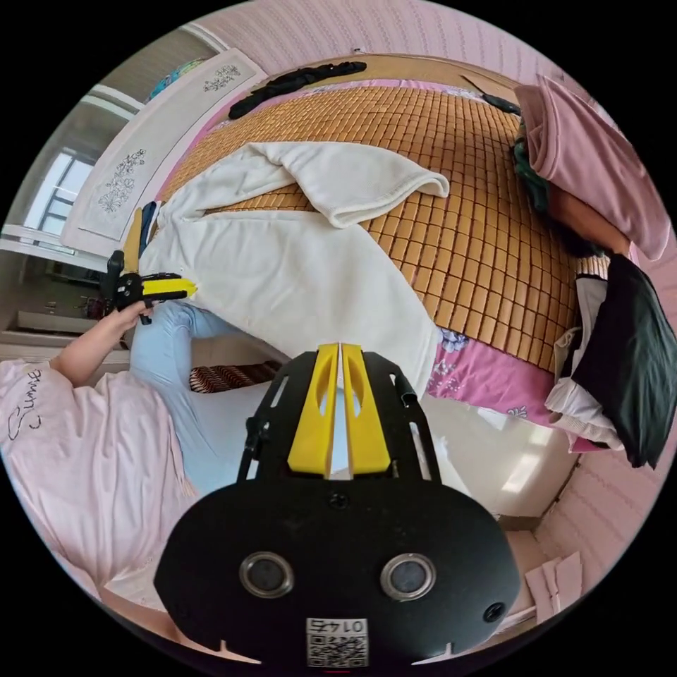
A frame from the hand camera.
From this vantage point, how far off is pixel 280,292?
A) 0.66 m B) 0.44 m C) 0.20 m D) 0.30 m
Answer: D
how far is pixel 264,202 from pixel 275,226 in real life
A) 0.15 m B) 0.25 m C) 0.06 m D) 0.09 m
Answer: D
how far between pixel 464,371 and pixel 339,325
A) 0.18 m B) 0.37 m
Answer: A
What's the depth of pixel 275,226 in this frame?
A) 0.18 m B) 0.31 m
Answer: B
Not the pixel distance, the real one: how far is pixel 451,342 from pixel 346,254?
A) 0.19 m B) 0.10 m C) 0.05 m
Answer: A
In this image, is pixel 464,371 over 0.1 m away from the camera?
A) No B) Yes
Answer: B
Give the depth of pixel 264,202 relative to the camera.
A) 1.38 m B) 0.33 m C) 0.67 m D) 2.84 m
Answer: B
